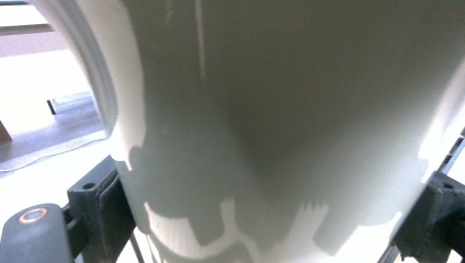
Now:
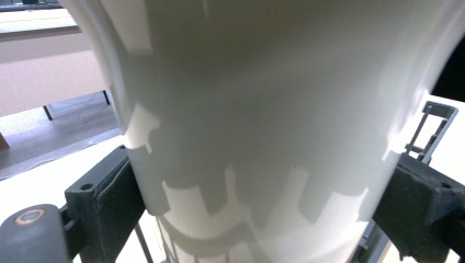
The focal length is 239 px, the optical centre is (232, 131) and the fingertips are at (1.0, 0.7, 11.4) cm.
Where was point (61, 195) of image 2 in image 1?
[64, 194]
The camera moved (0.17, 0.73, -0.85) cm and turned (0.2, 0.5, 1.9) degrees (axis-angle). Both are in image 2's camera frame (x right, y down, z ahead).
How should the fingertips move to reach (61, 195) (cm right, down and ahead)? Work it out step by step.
Match in image 1: (64, 194)
Lens distortion: small
Without the rotation = (64, 194) rotated by (-0.2, -0.5, -1.9) degrees = (63, 201)
Shift in y = 201 − 195 = 6 px, too small to triangulate
Depth by eye ≈ 26.1 cm
Right of the camera ≈ -18.9 cm
Down from the camera ≈ 7.1 cm
From the fingertips = (right, down, depth) − fingertips = (-18.9, 7.1, 26.1) − (1.0, 0.7, 11.4) = (-19.9, 6.4, 14.7) cm
Would the fingertips close on that exact spot? no
